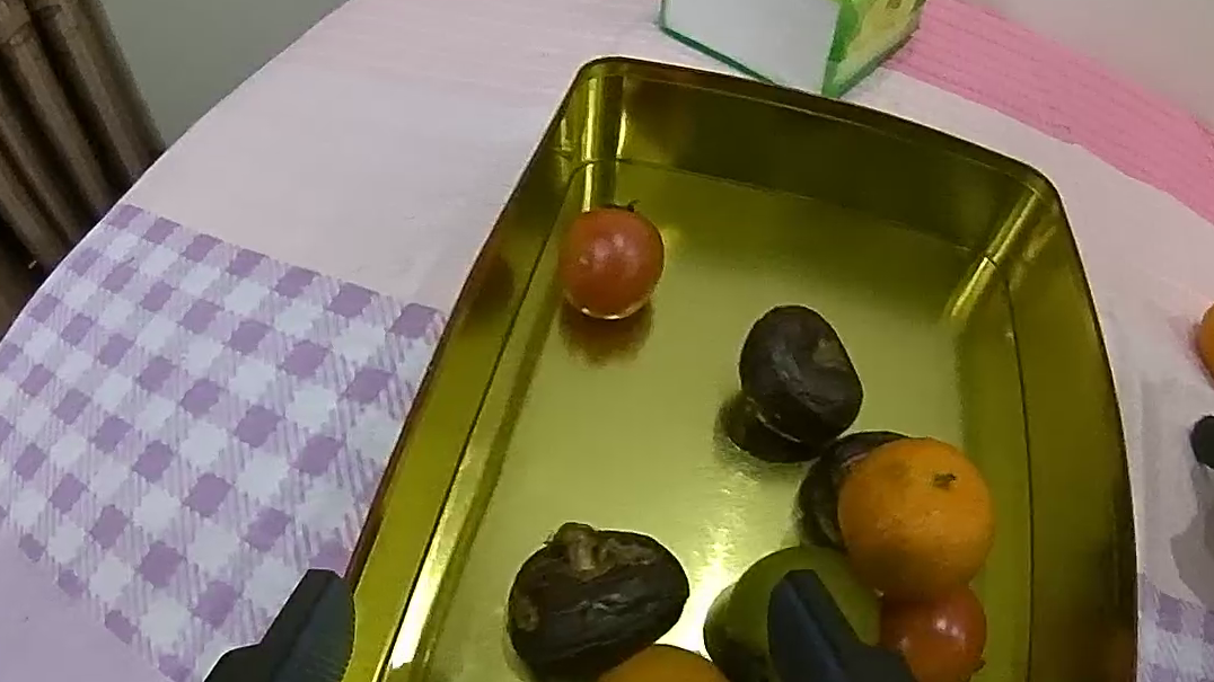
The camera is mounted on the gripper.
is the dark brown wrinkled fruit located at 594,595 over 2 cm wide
yep
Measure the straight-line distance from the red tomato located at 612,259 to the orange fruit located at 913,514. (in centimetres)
around 11 cm
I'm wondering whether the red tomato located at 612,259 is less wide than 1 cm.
nope
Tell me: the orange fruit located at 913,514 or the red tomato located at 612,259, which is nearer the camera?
the orange fruit
